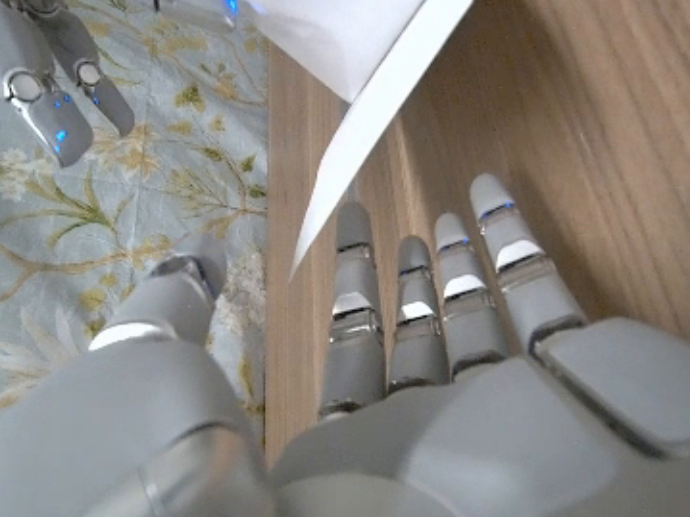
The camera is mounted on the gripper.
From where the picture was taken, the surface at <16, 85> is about 16.4 centimetres away.
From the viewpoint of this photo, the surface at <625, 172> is 15.9 centimetres away.
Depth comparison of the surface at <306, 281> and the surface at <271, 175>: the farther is the surface at <271, 175>.
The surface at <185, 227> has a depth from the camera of 57.8 centimetres.
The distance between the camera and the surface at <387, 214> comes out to 31.4 centimetres.
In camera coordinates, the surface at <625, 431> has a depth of 5.9 centimetres.
